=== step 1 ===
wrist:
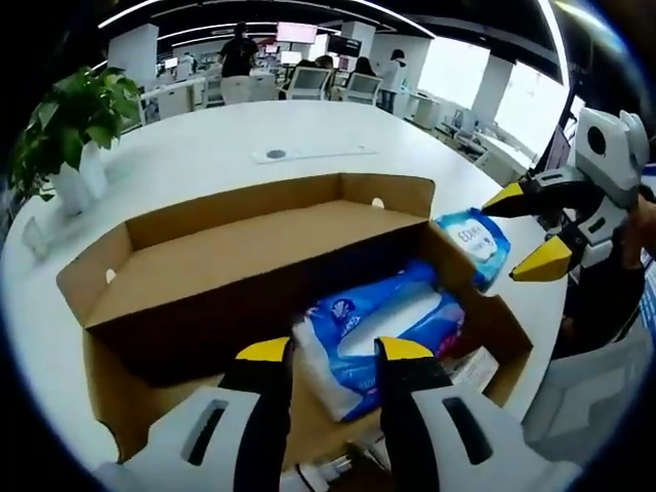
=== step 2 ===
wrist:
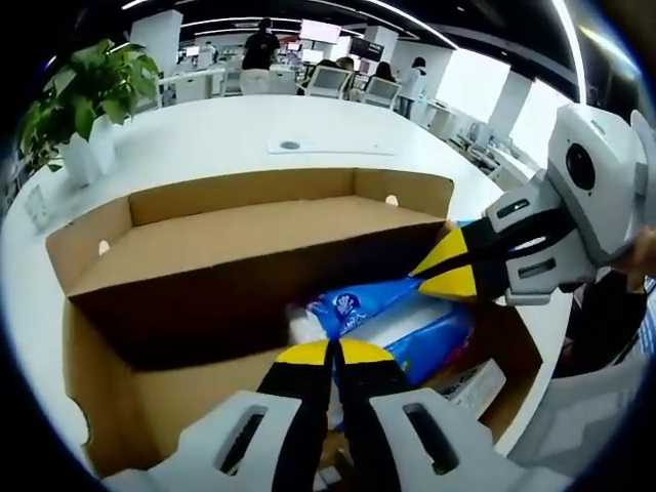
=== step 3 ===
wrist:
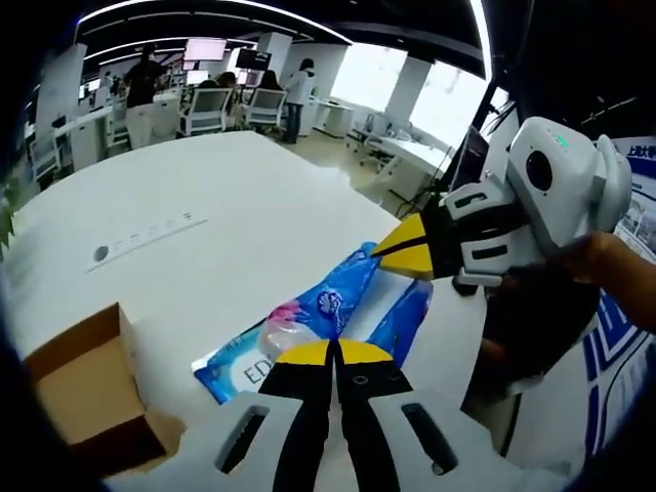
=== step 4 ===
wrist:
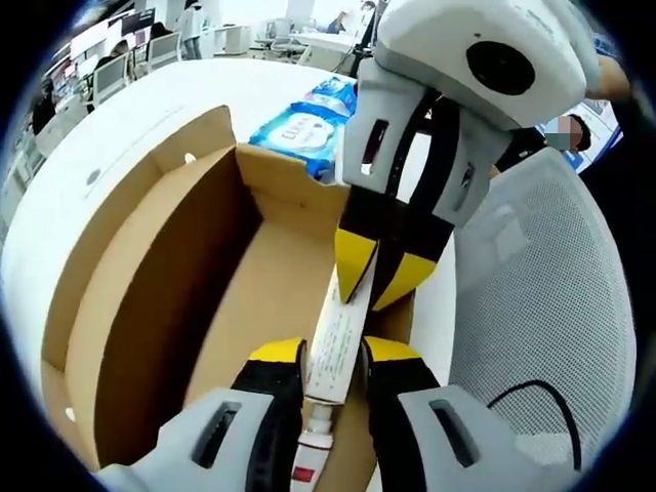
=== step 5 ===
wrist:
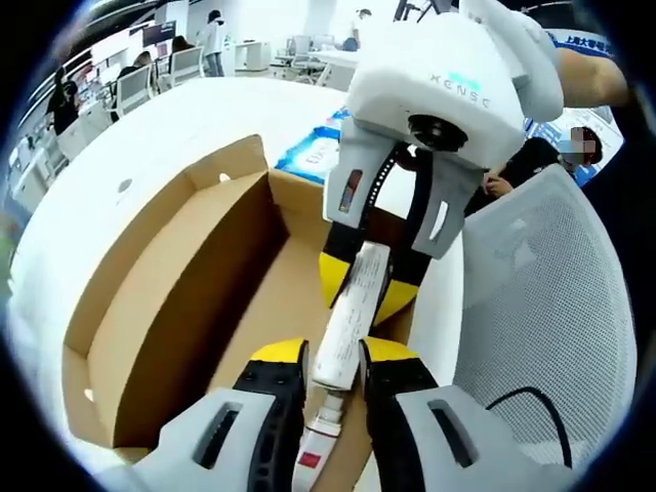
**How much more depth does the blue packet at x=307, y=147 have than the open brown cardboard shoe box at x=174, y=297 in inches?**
7.8 inches

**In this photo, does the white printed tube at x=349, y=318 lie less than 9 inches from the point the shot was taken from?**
Yes

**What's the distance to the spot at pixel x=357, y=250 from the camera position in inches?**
5.4 inches

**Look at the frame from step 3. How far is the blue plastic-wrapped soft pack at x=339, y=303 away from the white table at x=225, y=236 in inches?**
12.5 inches

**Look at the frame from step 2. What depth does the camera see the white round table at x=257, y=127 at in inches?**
17.2 inches

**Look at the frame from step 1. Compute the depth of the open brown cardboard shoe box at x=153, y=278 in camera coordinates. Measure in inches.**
4.6 inches

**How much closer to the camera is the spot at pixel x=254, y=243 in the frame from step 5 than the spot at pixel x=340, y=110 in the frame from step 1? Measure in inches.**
21.9 inches

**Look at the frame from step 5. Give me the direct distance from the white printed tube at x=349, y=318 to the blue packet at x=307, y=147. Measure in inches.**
10.6 inches

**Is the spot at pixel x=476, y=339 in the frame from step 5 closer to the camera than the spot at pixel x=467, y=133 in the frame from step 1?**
Yes

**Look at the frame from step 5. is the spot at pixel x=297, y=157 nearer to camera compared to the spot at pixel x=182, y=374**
No

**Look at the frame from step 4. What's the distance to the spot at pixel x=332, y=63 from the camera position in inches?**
71.8 inches

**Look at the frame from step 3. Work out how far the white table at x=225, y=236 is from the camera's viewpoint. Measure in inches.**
14.2 inches

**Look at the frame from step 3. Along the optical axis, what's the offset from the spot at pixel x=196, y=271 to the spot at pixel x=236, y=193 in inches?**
7.4 inches

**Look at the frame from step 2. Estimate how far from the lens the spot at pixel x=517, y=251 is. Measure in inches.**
3.9 inches

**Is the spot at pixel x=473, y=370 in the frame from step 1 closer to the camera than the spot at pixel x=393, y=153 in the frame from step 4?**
No

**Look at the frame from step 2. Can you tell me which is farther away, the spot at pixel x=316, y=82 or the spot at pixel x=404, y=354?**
The spot at pixel x=316, y=82

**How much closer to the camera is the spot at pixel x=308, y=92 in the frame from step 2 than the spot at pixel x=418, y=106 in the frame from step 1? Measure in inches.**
67.4 inches

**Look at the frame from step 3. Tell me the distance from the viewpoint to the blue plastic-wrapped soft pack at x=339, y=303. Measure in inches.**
4.9 inches

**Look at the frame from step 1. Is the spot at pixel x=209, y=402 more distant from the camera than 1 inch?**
Yes

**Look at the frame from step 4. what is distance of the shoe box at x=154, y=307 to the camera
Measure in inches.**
3.9 inches

